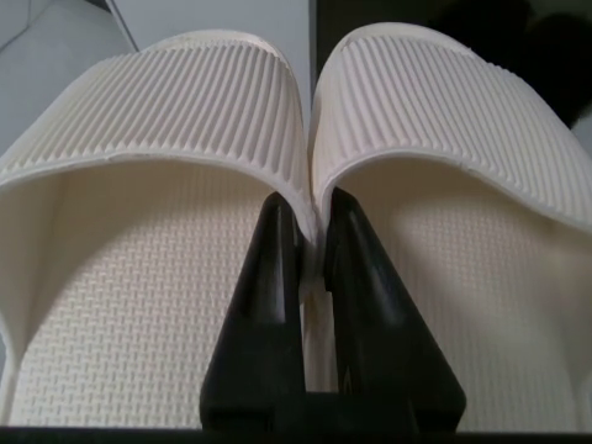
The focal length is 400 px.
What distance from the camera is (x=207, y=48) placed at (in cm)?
22.4

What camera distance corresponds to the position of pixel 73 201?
0.751 ft

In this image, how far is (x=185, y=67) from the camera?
0.696 ft

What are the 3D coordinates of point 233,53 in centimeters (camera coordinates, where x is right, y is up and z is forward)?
(-3.5, 9.4, 22.2)

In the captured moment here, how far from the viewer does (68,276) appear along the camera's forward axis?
190mm

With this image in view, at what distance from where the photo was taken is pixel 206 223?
0.245m

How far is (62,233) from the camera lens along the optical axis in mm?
226

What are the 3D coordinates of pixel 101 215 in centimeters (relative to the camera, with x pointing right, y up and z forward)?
(-11.6, 0.4, 23.5)

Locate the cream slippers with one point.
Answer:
[173, 307]

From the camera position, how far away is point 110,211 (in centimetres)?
23.7

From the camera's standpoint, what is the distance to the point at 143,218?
0.241 meters
